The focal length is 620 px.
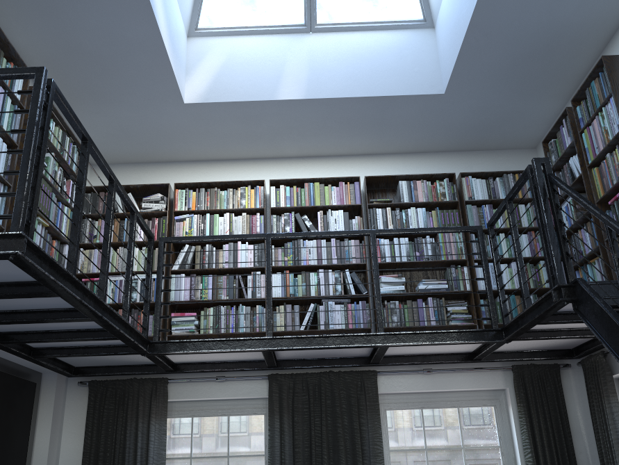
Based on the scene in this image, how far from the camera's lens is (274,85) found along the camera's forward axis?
17.3ft

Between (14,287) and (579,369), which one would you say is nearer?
(14,287)

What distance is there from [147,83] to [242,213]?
1489mm

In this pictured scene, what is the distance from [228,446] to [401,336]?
188 cm

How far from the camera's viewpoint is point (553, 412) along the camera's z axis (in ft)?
17.2

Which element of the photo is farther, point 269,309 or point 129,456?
point 129,456

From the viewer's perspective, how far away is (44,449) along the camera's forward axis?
195 inches

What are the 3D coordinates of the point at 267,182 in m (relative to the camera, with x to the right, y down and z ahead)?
(-0.42, -0.50, 6.10)

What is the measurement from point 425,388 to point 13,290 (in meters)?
3.55

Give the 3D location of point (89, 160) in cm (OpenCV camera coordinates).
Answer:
(-219, -71, 609)

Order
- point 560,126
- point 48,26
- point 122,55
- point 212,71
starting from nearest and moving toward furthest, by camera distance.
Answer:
point 48,26
point 122,55
point 560,126
point 212,71

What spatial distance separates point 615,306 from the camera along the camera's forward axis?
3476mm

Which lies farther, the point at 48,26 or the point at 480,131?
the point at 480,131

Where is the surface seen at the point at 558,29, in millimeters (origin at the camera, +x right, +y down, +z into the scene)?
(1830, -1494, 4525)

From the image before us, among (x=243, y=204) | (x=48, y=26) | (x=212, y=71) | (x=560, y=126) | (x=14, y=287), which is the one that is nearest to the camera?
(x=14, y=287)

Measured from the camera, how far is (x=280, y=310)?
537cm

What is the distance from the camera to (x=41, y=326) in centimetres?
395

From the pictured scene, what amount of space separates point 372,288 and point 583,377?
196 cm

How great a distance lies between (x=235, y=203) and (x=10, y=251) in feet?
10.9

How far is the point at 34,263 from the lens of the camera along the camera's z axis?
2601 millimetres

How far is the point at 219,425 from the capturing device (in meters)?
5.41

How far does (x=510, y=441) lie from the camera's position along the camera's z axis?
17.5 feet

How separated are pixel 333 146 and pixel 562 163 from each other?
209 cm
